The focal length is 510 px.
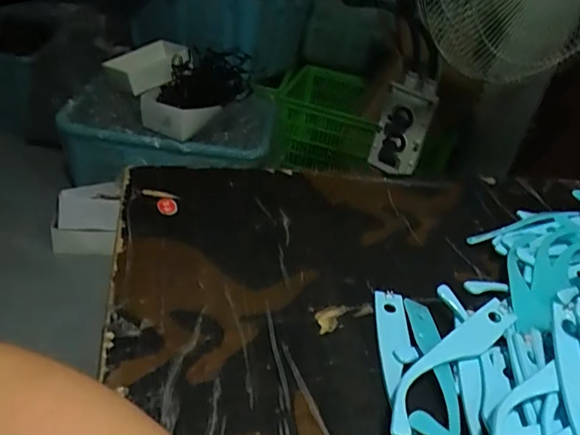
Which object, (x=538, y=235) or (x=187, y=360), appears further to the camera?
(x=538, y=235)

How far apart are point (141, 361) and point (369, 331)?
0.146 meters

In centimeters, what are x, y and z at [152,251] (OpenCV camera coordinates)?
(-10.0, 2.5, 36.5)

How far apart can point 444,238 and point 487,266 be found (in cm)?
4.2

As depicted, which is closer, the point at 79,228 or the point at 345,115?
the point at 79,228

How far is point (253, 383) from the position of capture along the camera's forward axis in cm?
28.7

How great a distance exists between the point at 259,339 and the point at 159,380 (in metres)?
0.064

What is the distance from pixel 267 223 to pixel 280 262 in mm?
43

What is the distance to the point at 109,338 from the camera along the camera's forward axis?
0.299 metres

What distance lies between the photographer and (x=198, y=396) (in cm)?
27.6

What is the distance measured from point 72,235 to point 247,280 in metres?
1.261

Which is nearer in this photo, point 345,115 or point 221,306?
point 221,306

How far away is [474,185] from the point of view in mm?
495

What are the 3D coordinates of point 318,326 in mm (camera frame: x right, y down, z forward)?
(19, 71, 332)

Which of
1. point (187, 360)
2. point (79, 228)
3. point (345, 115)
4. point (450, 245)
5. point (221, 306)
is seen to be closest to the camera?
point (187, 360)

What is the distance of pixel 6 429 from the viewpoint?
0.191m

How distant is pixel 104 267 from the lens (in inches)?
59.61

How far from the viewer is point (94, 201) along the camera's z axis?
56.55 inches

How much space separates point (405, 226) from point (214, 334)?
20.9cm

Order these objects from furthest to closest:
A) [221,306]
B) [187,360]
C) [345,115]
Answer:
[345,115]
[221,306]
[187,360]

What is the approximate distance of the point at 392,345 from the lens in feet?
1.066

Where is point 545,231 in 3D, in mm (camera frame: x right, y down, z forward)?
(221, 12, 438)

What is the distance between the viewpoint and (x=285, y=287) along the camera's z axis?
35.6cm
